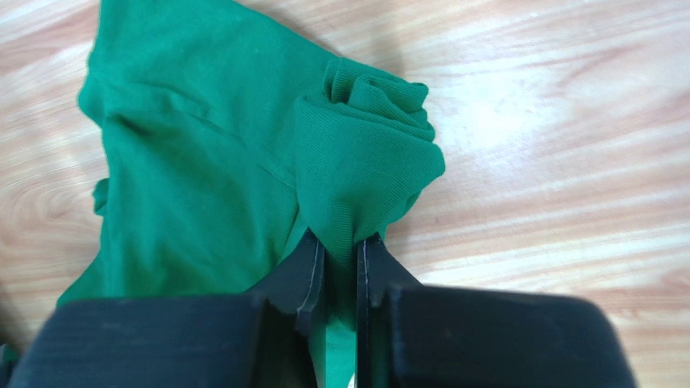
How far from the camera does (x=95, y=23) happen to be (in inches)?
7.04

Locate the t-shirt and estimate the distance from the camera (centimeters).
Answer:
(195,161), 18.8 centimeters

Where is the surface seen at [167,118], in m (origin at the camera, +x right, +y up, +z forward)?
(-0.092, 0.040, 0.184)

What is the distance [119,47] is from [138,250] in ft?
0.370

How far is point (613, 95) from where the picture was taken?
147mm

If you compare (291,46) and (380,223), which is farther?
(291,46)

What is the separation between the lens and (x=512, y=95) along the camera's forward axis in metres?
0.154

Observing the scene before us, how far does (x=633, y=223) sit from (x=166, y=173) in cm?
23.5

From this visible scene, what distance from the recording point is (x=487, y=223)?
0.575 feet

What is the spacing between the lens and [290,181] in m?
0.176

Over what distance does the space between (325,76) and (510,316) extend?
0.432 feet

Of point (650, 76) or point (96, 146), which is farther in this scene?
point (96, 146)

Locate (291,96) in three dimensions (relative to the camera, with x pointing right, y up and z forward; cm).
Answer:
(-2.3, 4.5, 16.3)

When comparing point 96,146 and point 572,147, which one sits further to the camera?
point 96,146

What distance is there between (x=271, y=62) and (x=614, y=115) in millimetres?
154

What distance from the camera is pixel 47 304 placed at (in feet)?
0.842

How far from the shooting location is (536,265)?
17.8 centimetres

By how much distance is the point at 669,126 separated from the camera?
0.147 metres
